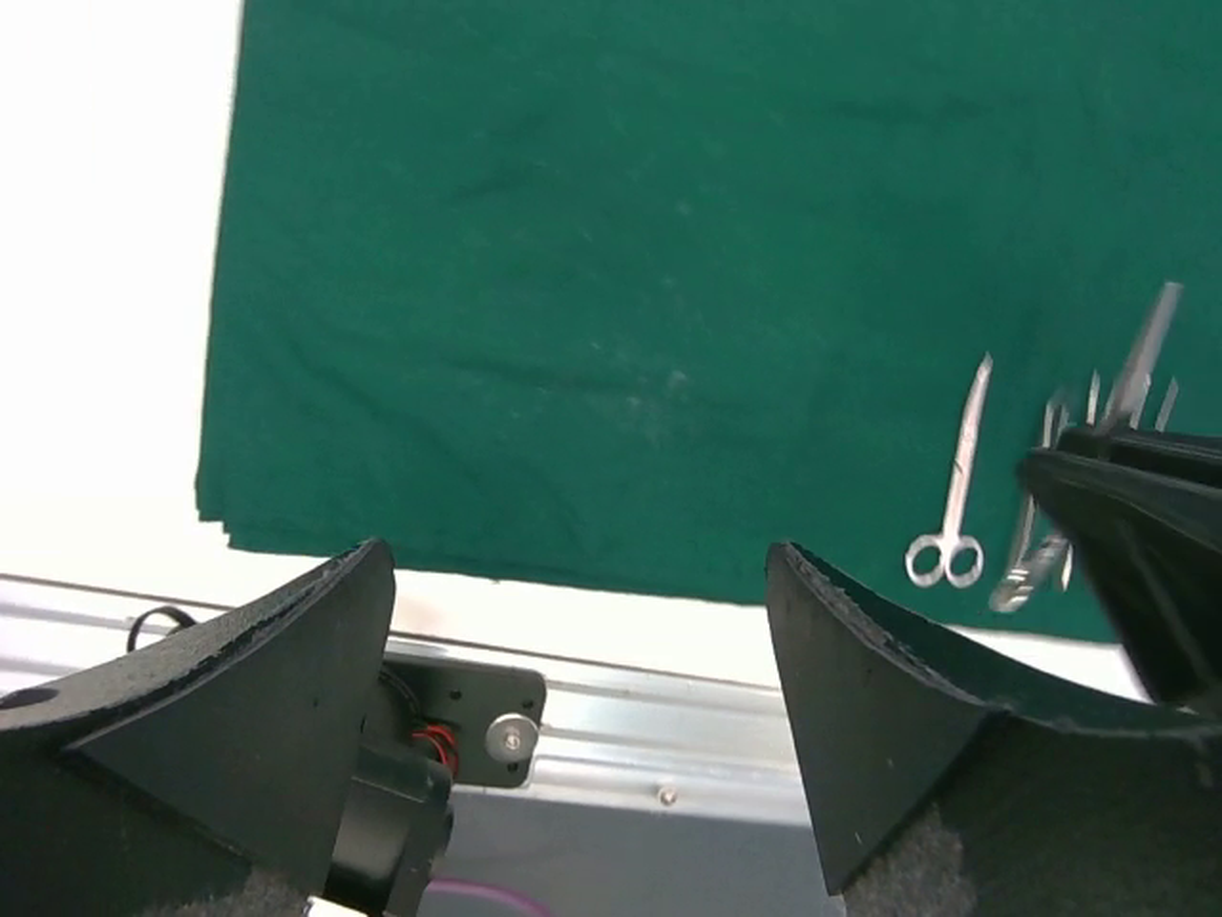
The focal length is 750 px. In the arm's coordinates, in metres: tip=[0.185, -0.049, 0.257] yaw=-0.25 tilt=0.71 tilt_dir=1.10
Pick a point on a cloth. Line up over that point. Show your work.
Cloth: pixel (596, 285)
Where the gripper would land: (512, 409)
Error right in the image ≈ 0.043 m
Error up in the image ≈ 0.062 m
Image right, in the arm's axes = (cos(yaw), sin(yaw)) = (cos(-0.25), sin(-0.25)) = (0.969, -0.247)
Image up, in the arm's axes = (-sin(yaw), cos(yaw)) = (0.247, 0.969)
Move = error right × image right + error up × image up = 0.043 × (0.969, -0.247) + 0.062 × (0.247, 0.969) = (0.057, 0.049) m
Target = tip + move = (0.185, -0.049) + (0.057, 0.049) = (0.242, 0.000) m
Length of the move = √(0.057² + 0.049²) = 0.075 m
Lined up before the move (within 0.02 m)? 0.075 ≥ 0.02, so no
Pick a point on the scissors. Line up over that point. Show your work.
Scissors: pixel (948, 543)
Where the gripper would land: (512, 409)
Error right in the image ≈ 0.255 m
Error up in the image ≈ -0.082 m
Image right, in the arm's axes = (cos(yaw), sin(yaw)) = (cos(-0.25), sin(-0.25)) = (0.969, -0.247)
Image up, in the arm's axes = (-sin(yaw), cos(yaw)) = (0.247, 0.969)
Move = error right × image right + error up × image up = 0.255 × (0.969, -0.247) + (-0.082) × (0.247, 0.969) = (0.227, -0.142) m
Target = tip + move = (0.185, -0.049) + (0.227, -0.142) = (0.412, -0.191) m
Length of the move = √(0.227² + (-0.142)²) = 0.268 m
Lined up before the move (within 0.02 m)? 0.268 ≥ 0.02, so no
